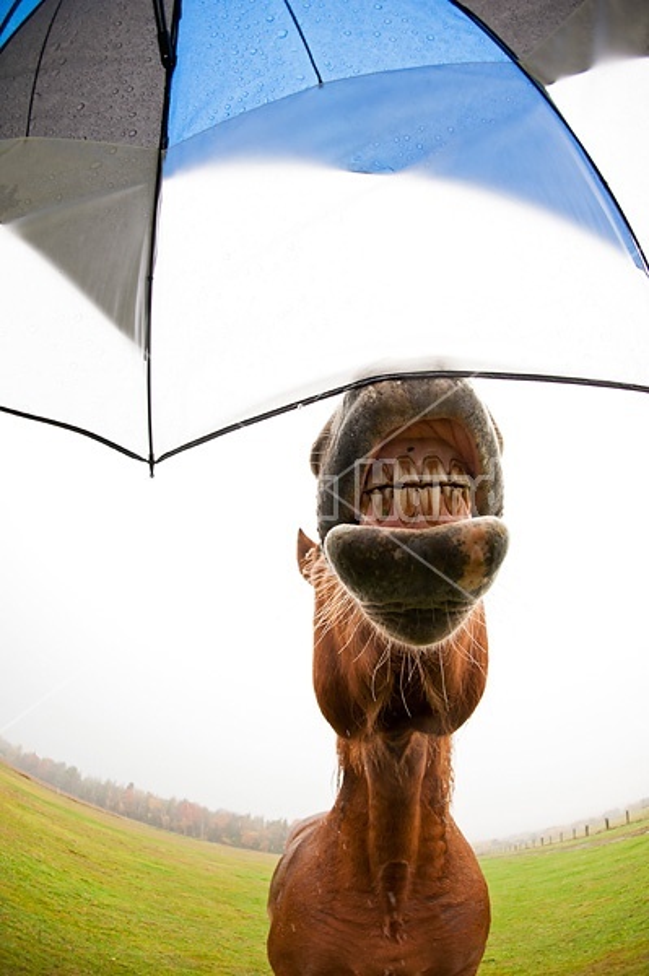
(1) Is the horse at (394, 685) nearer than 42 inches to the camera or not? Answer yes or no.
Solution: no
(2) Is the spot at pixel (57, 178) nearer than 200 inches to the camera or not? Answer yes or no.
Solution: yes
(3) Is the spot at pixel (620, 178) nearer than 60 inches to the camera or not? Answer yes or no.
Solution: no
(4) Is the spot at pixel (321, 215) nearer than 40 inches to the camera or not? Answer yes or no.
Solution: no
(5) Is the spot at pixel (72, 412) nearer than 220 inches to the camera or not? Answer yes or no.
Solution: yes
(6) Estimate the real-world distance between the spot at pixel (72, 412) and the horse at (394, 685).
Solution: about 0.900 metres
